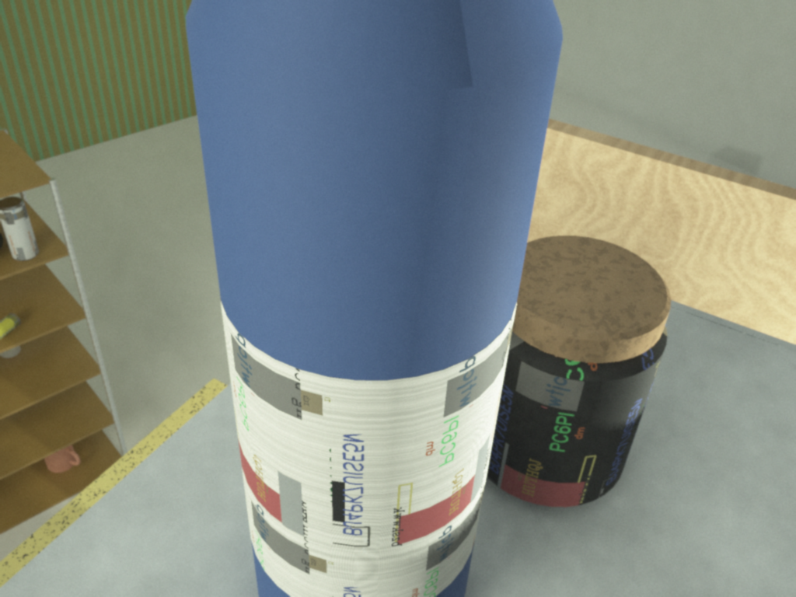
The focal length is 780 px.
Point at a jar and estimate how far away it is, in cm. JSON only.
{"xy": [577, 369], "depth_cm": 30.3}
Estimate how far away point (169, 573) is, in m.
0.325
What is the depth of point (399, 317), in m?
0.187
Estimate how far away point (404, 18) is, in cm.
14.9
